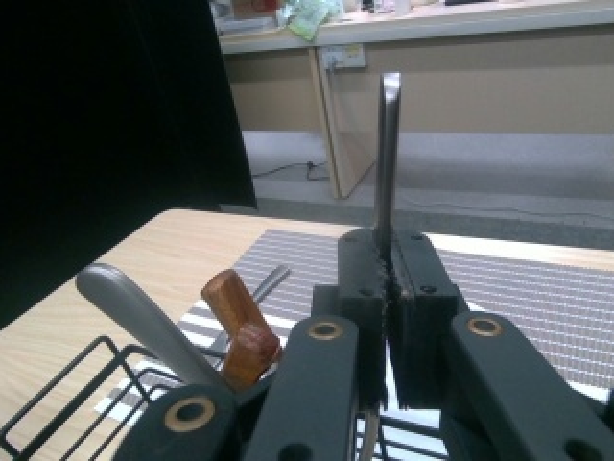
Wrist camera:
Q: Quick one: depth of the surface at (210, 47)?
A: About 1408 millimeters
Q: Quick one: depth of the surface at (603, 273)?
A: About 400 millimeters
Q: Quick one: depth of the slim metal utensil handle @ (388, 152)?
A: About 89 millimeters
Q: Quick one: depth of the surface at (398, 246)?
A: About 98 millimeters
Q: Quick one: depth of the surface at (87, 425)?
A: About 379 millimeters
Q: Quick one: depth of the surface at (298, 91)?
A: About 1756 millimeters
